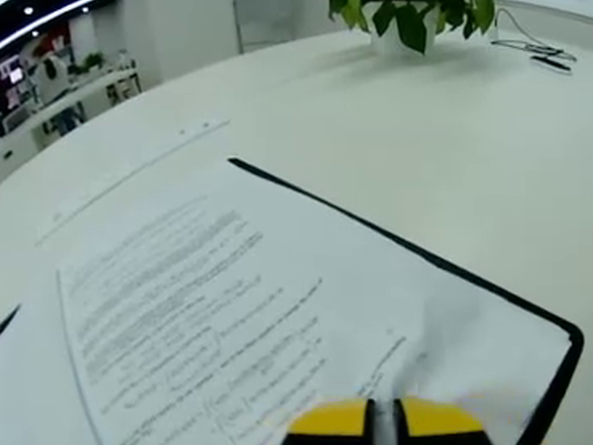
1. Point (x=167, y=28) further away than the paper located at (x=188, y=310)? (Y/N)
Y
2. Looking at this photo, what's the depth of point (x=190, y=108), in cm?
About 54.9 cm.
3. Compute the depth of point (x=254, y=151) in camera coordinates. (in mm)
The camera is 336 mm from point (x=254, y=151).
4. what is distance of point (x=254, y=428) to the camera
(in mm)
The depth is 114 mm.
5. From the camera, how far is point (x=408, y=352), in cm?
I'd say 12.4 cm.
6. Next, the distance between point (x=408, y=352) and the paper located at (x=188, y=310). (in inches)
Around 4.4 in, point to point.
